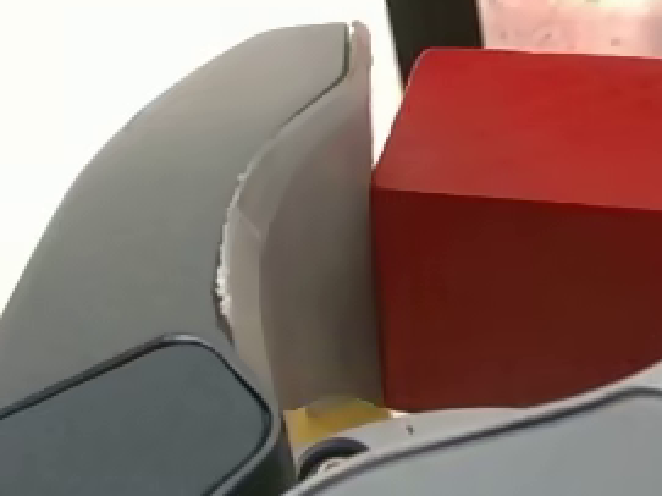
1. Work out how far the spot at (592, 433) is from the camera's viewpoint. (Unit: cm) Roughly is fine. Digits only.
6
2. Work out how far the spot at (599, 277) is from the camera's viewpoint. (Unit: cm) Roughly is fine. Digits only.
12
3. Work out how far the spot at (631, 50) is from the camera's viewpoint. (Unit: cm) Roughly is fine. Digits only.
18
